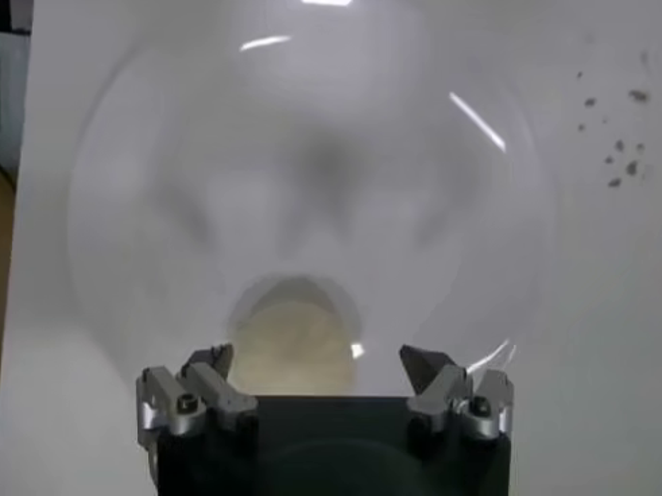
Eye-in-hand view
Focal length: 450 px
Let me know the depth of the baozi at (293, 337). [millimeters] 296
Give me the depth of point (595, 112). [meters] 0.346
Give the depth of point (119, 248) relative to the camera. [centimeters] 27.9
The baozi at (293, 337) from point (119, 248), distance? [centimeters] 12.7
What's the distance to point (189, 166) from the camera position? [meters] 0.290
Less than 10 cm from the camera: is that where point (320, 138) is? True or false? false
